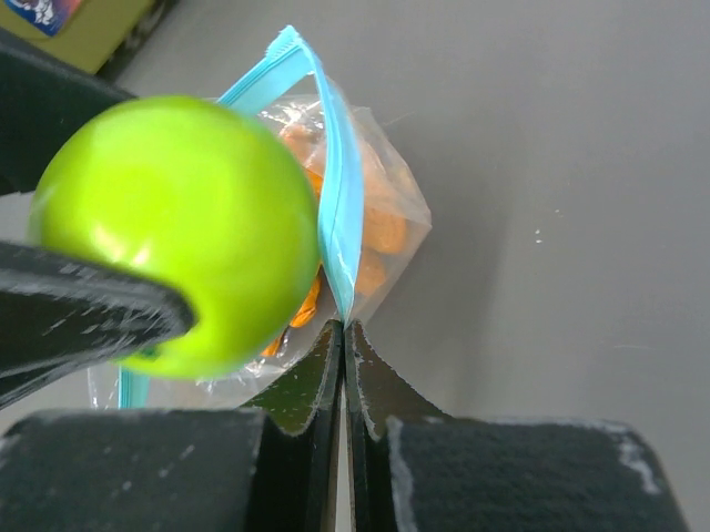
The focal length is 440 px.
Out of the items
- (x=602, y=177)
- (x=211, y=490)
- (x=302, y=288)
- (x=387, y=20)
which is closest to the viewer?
(x=211, y=490)

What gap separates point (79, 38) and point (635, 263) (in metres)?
0.414

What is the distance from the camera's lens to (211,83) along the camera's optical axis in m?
0.343

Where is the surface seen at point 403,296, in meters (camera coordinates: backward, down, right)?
(-0.249, 0.015, 0.028)

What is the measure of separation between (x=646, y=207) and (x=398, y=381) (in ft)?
0.620

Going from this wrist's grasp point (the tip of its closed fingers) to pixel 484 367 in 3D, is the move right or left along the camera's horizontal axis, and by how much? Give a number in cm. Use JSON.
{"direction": "right", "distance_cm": 7.1}

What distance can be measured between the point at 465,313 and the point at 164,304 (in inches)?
6.85

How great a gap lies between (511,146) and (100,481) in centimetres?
25.5

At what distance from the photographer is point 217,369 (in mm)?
119

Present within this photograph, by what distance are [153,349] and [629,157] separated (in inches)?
9.33

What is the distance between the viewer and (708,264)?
0.657 ft

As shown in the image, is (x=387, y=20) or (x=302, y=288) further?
(x=387, y=20)

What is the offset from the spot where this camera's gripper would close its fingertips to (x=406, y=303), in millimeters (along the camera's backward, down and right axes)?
(-98, -1, 33)

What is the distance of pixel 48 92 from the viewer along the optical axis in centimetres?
12.7

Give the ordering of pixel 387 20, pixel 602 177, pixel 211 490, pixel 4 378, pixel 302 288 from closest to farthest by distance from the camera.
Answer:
pixel 211 490 < pixel 4 378 < pixel 302 288 < pixel 602 177 < pixel 387 20

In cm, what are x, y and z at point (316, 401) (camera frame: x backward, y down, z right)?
(-8.2, 2.5, -0.7)

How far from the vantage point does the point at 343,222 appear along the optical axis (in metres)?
0.128

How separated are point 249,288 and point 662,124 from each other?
230 millimetres

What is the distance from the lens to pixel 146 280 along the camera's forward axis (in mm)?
93

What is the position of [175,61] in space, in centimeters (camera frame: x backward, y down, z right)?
(-36.5, -17.7, -15.2)

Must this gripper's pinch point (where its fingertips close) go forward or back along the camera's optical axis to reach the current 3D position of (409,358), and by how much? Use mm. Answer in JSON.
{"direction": "forward", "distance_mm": 91}

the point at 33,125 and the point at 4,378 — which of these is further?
the point at 33,125

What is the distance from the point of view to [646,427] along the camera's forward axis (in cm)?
19.5

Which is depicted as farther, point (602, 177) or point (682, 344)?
point (602, 177)

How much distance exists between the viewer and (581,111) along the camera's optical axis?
236mm

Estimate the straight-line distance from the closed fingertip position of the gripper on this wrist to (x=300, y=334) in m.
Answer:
0.122

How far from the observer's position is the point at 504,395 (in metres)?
0.219
